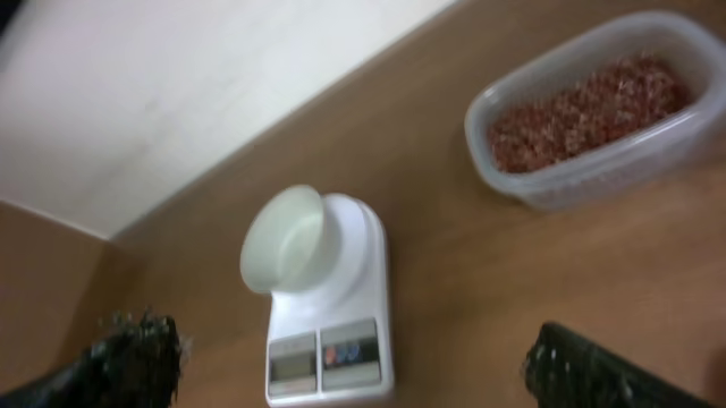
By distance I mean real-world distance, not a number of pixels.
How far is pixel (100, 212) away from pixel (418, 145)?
87.9 centimetres
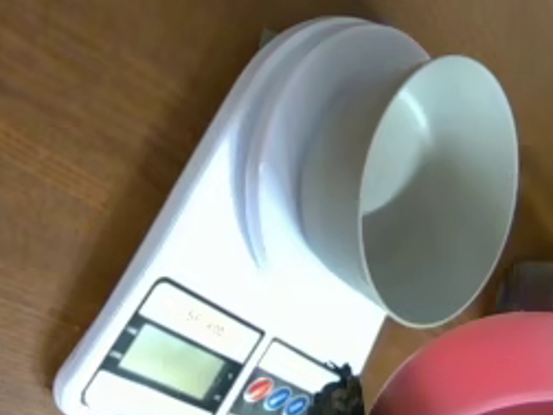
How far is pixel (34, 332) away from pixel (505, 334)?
23.4 centimetres
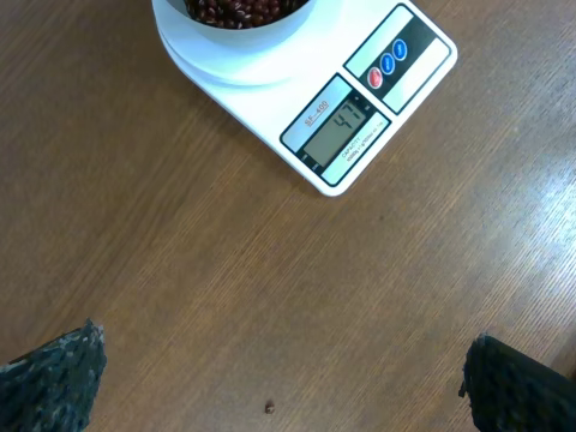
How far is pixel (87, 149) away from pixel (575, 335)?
40.4 centimetres
